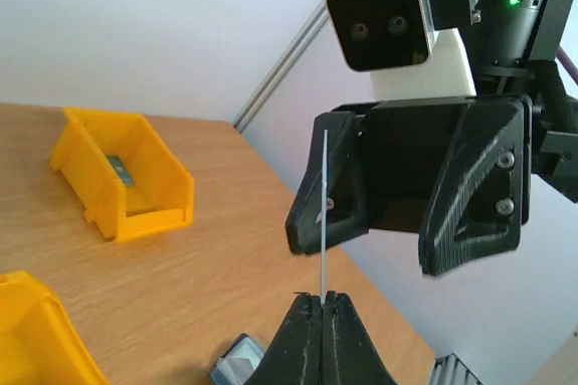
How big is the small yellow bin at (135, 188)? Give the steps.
Physical size ≈ 19.1 cm
Opposite edges: (67, 108), (165, 230)
Apparent size = √((165 − 67)² + (230 − 108)²) = 156 px
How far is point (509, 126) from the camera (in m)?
0.154
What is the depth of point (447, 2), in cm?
16.5
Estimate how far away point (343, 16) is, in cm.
17.8
